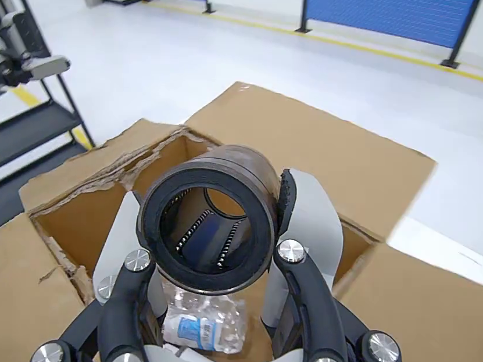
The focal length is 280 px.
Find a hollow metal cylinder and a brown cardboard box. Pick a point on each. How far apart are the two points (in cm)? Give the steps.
Hollow metal cylinder: pixel (210, 250), depth ~ 11.6 cm
Brown cardboard box: pixel (14, 290), depth ~ 24.6 cm
Difference in the image plane ~ 20.5 cm
Depth difference = 24.6 - 11.6 = 13.0 cm
Distance = sqrt(difference in the image plane**2 + depth difference**2) = sqrt(20.5**2 + 13.0**2) = 24.3 cm
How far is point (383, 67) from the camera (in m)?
2.334
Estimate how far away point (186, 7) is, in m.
3.841
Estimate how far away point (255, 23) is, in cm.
322.3
